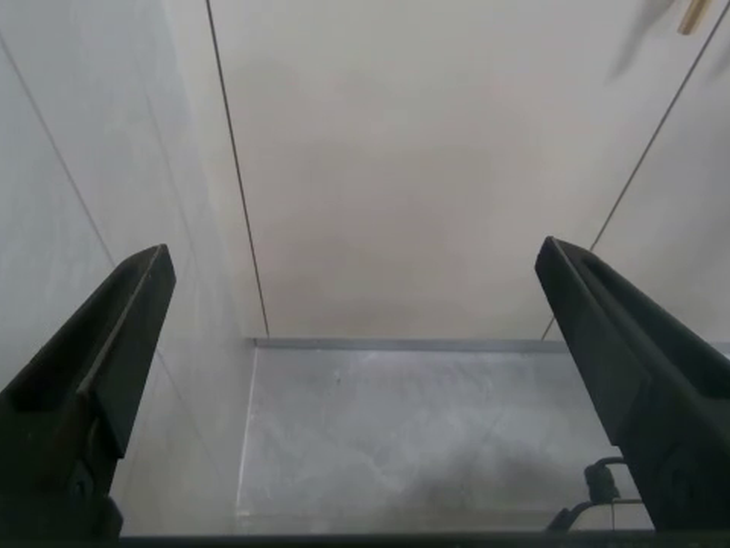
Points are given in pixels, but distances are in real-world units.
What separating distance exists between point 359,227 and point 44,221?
1.216 ft

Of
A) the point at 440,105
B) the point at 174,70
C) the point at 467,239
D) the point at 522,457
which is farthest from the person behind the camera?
the point at 522,457

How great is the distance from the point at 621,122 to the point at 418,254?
0.24m

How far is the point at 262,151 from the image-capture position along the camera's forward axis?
0.46 meters

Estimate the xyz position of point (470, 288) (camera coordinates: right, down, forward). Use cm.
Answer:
(13.3, 1.8, 63.5)

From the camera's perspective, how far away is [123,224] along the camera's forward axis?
0.28 metres

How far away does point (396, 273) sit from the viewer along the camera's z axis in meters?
0.60

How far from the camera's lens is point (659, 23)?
1.299ft

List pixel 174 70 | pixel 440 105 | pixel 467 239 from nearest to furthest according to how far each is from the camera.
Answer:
1. pixel 174 70
2. pixel 440 105
3. pixel 467 239

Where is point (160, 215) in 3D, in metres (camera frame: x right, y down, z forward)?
(-0.143, -0.041, 0.333)

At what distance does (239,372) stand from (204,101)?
15.32 inches

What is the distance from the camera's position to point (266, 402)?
2.468ft

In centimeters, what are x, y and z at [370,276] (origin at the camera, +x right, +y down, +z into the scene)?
(0.6, 0.3, 60.6)

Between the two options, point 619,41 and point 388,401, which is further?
point 388,401

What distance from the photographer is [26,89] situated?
180mm

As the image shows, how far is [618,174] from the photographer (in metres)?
0.51

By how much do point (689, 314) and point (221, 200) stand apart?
648 mm

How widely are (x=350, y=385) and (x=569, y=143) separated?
0.48 meters

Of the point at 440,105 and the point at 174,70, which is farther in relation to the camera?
the point at 440,105

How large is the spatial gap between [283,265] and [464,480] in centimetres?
39.9

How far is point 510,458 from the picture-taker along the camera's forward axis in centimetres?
72.3

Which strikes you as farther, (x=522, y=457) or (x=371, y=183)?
(x=522, y=457)

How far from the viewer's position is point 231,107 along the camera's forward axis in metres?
0.41
